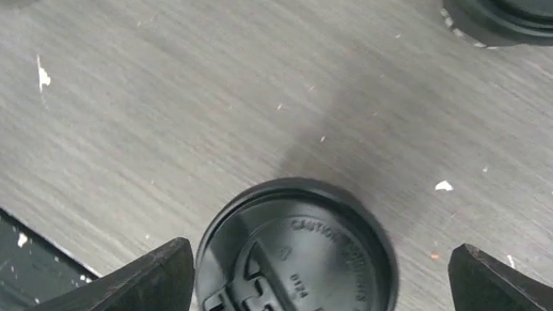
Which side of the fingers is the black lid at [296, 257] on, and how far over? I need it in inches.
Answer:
0.4 in left
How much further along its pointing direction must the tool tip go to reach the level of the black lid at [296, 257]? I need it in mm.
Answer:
Around 22 mm
